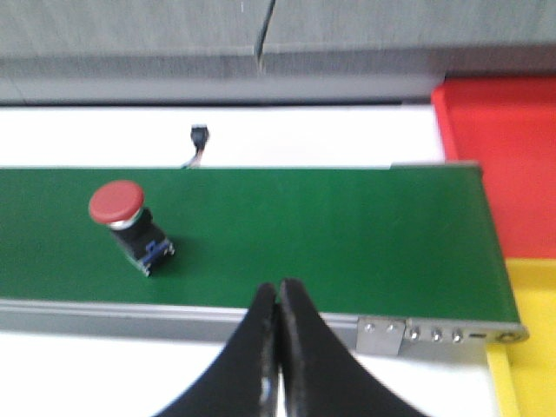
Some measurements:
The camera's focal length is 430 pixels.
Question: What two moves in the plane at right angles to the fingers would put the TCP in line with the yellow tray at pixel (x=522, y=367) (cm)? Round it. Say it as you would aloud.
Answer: Nineteen centimetres to the right, seventeen centimetres down

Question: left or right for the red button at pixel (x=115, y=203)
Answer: Left

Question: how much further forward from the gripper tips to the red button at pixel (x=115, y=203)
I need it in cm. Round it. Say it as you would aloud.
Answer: Eighteen centimetres

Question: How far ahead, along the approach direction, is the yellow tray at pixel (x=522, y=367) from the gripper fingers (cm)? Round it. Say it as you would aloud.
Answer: Seventeen centimetres

